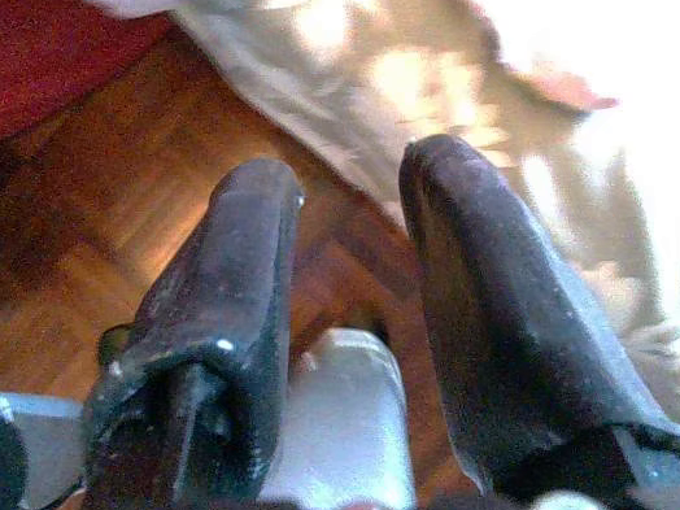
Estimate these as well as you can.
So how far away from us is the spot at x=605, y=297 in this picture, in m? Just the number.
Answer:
0.309
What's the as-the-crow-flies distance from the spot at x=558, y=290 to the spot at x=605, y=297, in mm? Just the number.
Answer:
283
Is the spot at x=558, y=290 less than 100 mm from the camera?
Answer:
yes
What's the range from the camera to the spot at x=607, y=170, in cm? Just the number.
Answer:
27.7
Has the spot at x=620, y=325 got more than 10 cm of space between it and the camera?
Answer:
yes
